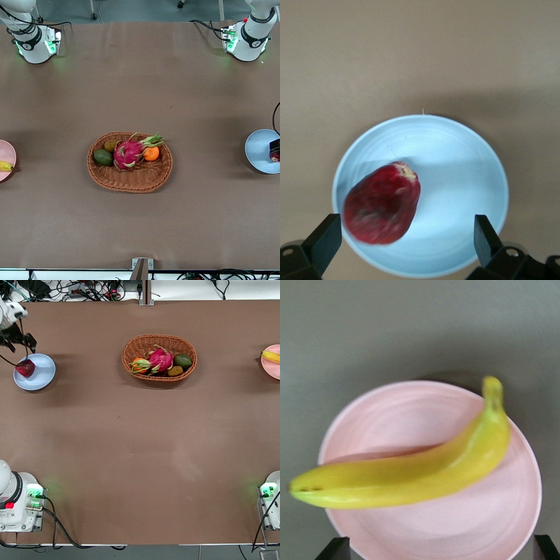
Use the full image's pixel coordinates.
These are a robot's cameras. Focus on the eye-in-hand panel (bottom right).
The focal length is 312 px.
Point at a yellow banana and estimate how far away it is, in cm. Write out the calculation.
Pixel: (412, 472)
Endpoints: (332, 508), (506, 415)
Size in the image = sqrt((506 - 332)^2 + (508 - 415)^2) = 197 px
Real size ≈ 16.5 cm
Distance from the camera = focal length * real size / size in the image = 312 * 16.5 / 197 = 26.1 cm
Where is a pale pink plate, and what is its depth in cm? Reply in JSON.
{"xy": [445, 542], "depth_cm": 31.2}
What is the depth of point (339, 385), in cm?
28.5
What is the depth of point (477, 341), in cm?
26.0
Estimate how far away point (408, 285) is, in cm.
25.3
